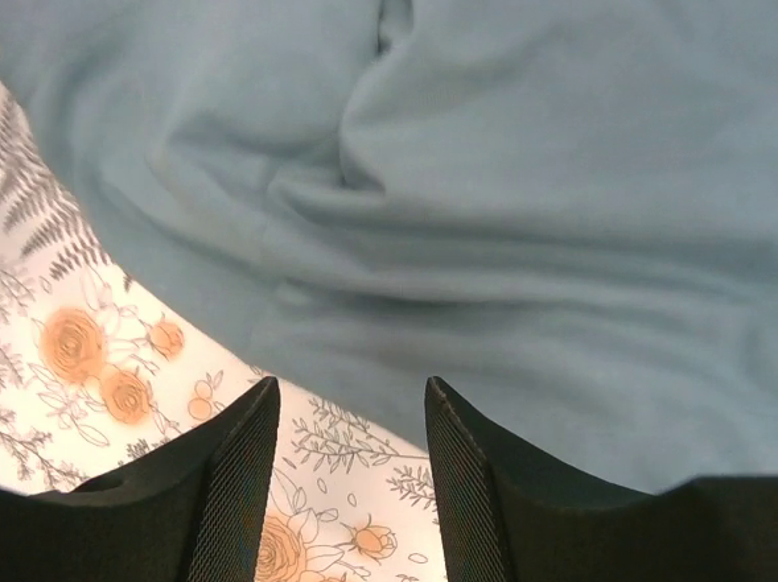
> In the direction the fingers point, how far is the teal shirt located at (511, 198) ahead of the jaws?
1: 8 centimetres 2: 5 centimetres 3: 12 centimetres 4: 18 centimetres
1
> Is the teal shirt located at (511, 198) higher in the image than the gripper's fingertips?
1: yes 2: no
1
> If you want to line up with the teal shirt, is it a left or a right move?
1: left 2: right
2
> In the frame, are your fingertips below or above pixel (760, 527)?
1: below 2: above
2
